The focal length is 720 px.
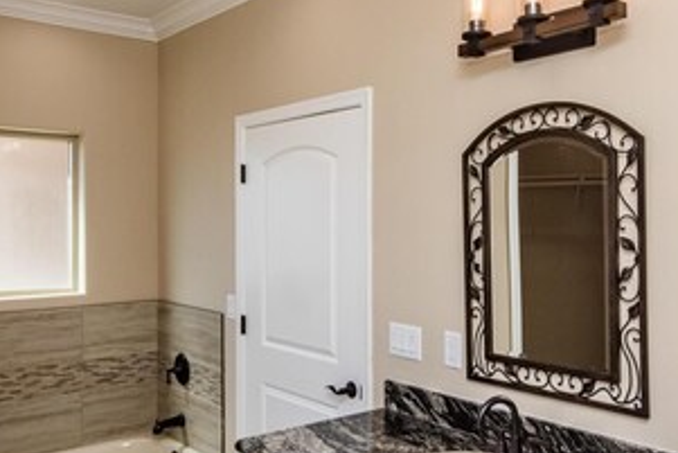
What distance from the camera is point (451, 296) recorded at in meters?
2.40

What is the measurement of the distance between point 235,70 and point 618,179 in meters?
2.18

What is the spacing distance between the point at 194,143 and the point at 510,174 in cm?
218

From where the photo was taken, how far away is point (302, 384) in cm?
311

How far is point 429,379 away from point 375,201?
0.70 m

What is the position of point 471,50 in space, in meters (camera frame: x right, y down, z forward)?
(0.41, -0.53, 2.25)

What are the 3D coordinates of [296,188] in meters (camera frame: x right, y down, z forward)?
(-0.18, -0.16, 3.15)

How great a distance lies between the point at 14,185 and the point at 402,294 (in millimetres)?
2432

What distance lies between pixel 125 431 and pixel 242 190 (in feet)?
5.57

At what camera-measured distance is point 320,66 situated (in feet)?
9.98

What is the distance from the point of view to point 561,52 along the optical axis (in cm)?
208

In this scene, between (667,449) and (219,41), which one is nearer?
(667,449)

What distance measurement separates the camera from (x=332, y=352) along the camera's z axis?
2947 millimetres

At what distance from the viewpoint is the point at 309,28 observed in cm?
312

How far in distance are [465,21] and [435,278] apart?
2.76 ft

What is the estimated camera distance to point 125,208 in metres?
4.21

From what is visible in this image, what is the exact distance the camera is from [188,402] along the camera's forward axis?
4020 millimetres

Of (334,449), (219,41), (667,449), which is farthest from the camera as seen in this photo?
(219,41)

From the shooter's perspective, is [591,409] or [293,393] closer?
[591,409]

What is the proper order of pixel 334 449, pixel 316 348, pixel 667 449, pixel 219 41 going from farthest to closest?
pixel 219 41 → pixel 316 348 → pixel 334 449 → pixel 667 449

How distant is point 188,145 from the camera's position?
4.02 metres

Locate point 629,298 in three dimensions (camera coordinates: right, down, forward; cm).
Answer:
(78, 19, 187)

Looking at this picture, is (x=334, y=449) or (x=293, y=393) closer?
(x=334, y=449)
